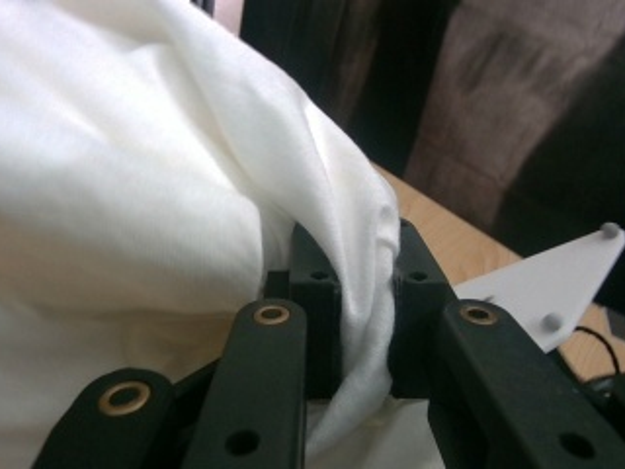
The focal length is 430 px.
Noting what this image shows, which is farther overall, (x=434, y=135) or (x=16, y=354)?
(x=434, y=135)

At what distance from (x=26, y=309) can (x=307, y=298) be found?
0.250 feet

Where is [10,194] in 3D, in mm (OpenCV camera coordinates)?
(-66, -9, 92)

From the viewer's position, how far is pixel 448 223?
51.5 centimetres

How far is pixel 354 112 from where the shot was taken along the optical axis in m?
1.53

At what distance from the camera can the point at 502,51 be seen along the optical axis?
3.805 feet

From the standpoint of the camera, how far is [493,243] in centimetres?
50.9

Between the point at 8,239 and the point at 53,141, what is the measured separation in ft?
0.08

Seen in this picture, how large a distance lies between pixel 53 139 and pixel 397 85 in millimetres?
1417

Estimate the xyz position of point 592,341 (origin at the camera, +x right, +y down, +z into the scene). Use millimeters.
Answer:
(267, 101, 402)

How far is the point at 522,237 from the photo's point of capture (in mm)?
1275

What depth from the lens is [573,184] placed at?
1.14 metres

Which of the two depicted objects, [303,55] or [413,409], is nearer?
[413,409]

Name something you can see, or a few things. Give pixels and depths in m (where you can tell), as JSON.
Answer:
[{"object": "white three-cornered plate", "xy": [545, 284]}, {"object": "cloth", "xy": [92, 196], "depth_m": 0.095}, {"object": "wooden table", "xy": [442, 229], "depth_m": 0.501}]

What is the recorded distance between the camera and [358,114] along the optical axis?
152.2 centimetres

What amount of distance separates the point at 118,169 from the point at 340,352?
0.215 feet

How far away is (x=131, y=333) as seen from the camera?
11.5 centimetres
